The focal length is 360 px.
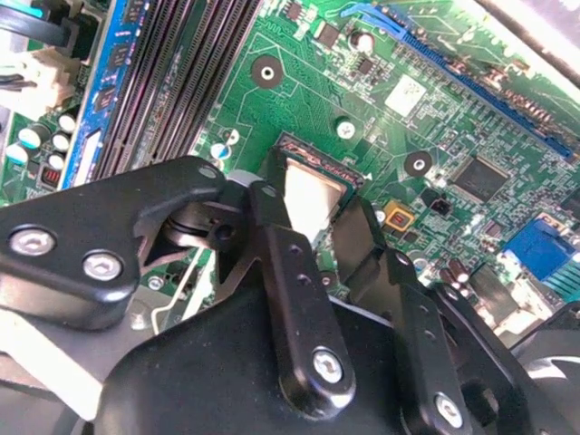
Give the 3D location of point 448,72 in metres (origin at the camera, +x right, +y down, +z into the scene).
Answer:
(0.057, -0.051, 0.128)

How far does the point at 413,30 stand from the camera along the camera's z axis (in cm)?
11.2

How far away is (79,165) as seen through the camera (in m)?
0.127

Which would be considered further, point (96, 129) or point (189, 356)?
point (96, 129)

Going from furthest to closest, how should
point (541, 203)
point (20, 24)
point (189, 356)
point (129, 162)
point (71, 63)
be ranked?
1. point (541, 203)
2. point (129, 162)
3. point (71, 63)
4. point (20, 24)
5. point (189, 356)

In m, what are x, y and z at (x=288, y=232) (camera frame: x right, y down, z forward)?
(0.000, 0.005, 0.094)

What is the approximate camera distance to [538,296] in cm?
17.3

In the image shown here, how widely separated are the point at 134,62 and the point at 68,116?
3.2 centimetres

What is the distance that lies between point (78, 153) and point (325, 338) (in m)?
0.105

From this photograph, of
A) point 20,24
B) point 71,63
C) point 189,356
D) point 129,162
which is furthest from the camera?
point 129,162

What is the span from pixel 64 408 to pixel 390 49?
0.271 metres

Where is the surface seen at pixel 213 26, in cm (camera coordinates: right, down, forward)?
(-2.6, -6.5, 12.3)

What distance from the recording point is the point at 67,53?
112 millimetres

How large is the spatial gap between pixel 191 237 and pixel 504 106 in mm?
123

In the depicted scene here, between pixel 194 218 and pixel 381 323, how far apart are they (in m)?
0.060

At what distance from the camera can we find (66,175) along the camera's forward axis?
0.122m

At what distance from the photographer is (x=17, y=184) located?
0.157 m

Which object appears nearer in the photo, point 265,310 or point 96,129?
point 265,310

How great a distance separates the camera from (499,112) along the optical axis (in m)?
0.146

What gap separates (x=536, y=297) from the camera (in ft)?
0.572

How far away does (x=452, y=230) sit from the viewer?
17.5 cm

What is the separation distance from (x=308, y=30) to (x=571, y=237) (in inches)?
6.22

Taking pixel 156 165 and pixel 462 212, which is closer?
pixel 156 165
